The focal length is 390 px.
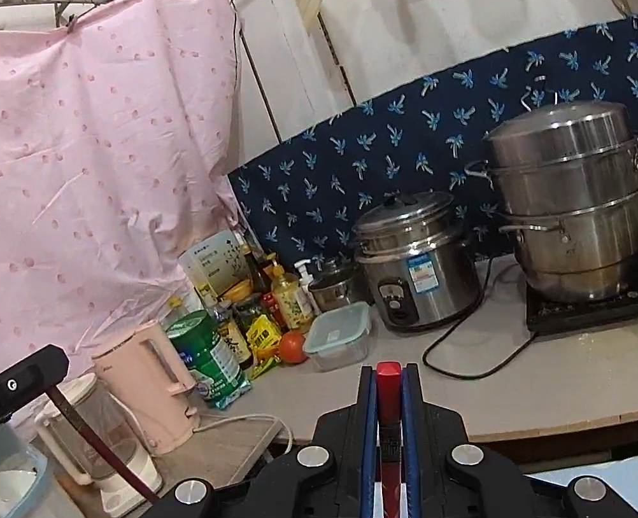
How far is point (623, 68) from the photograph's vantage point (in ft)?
2.06

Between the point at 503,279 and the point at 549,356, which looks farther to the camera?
the point at 503,279

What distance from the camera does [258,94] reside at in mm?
1226

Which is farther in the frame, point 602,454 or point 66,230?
point 66,230

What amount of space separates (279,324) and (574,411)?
0.80 m

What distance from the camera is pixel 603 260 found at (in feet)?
1.65

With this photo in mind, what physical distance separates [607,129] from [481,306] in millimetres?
482

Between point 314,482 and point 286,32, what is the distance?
4.220ft

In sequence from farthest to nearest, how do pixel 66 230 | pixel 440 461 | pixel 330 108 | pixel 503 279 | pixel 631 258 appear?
pixel 330 108 → pixel 503 279 → pixel 66 230 → pixel 631 258 → pixel 440 461

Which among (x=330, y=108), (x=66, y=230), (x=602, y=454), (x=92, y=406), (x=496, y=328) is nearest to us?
(x=602, y=454)

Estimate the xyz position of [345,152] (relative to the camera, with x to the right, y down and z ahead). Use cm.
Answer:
(6.6, -28.9, 104.5)

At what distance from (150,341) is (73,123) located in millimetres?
605

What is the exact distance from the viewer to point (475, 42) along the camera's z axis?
876mm

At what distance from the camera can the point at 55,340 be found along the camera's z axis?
71.5 cm

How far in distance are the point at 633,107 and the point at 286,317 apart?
1.05 meters

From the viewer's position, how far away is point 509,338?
0.65m

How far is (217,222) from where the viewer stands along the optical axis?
124.6 cm

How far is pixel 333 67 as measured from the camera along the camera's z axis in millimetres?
1081

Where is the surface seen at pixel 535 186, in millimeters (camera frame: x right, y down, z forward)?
(327, -117, 532)

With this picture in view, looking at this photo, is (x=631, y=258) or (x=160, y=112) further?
(x=160, y=112)

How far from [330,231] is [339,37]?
59.2 cm

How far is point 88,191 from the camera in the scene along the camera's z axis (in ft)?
2.79

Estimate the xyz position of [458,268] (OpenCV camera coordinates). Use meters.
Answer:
(0.285, 0.018, 0.777)
